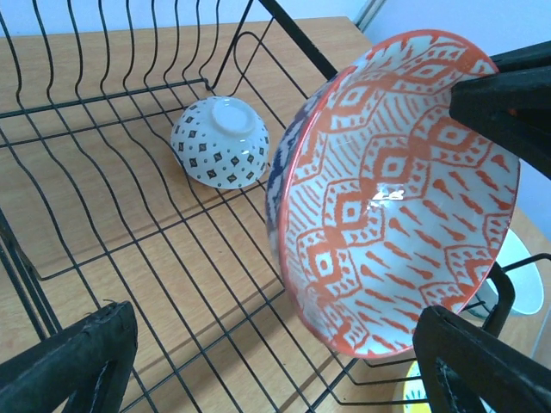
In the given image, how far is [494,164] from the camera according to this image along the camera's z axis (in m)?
0.149

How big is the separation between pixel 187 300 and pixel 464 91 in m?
0.281

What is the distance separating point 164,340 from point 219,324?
0.052m

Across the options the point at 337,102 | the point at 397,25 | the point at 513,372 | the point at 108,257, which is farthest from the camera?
the point at 397,25

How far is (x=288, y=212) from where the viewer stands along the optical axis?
15.4 centimetres

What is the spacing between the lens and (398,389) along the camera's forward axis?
358 millimetres

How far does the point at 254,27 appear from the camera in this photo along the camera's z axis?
59.5cm

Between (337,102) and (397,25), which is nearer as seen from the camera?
(337,102)

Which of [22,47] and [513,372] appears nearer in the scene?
[513,372]

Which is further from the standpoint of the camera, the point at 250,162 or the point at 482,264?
the point at 250,162

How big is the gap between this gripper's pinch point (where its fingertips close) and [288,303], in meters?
0.277

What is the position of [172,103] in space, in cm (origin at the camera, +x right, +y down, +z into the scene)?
(-12.6, -12.7, 42.4)

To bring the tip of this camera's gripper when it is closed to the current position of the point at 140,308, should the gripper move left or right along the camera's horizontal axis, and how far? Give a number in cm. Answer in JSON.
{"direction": "left", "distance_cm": 11.7}

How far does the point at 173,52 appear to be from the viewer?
477 mm

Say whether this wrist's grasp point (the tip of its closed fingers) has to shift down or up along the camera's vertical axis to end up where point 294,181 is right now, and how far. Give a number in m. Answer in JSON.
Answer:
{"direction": "up", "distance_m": 0.044}

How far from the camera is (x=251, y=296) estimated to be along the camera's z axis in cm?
34.9

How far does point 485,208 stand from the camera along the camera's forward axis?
15.6 cm

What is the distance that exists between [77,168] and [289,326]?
26.9 cm

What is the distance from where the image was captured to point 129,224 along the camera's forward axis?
0.331m

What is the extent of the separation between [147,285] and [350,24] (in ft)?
2.395

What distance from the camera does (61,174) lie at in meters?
0.327

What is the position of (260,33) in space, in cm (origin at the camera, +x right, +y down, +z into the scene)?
(-2.2, -30.1, 59.5)

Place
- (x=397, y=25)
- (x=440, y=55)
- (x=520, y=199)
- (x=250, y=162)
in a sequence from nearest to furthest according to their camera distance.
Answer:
(x=440, y=55) → (x=250, y=162) → (x=520, y=199) → (x=397, y=25)

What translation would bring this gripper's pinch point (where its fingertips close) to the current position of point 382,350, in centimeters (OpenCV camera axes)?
(4.3, 2.4, 3.7)

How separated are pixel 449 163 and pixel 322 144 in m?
0.063

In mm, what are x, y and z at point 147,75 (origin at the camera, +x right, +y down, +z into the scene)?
(-151, -155, 404)
